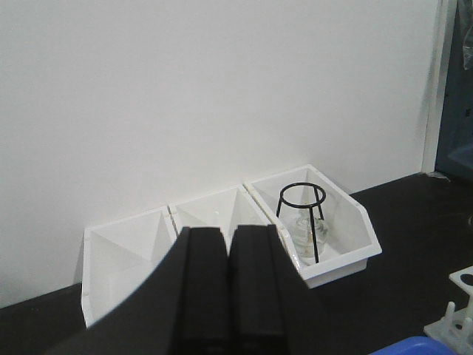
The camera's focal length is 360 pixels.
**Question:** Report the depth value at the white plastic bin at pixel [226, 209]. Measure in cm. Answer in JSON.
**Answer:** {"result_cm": 75.4}

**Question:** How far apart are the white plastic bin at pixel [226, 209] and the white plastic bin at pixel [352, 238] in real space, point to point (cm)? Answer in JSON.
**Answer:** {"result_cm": 24.9}

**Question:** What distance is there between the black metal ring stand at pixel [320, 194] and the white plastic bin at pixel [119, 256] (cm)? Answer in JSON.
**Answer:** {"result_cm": 40.9}

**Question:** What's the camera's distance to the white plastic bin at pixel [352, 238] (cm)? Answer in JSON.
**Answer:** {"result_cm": 66.7}

